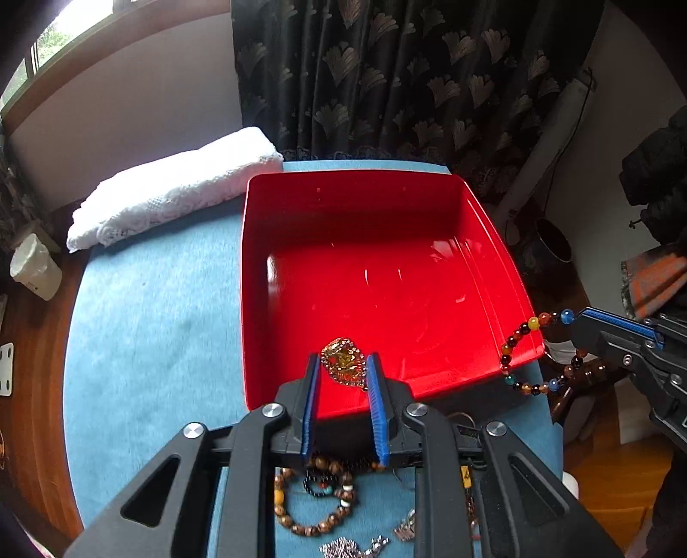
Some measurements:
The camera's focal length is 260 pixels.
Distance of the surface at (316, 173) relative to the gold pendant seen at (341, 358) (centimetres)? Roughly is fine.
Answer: 20 centimetres
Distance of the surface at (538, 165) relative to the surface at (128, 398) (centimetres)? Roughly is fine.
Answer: 127 centimetres
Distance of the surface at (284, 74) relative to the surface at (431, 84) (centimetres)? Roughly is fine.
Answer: 50 centimetres
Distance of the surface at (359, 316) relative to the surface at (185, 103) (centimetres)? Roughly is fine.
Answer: 84 centimetres
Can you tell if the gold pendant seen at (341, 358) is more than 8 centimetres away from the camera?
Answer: yes
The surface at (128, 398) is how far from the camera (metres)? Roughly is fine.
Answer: 0.18 metres
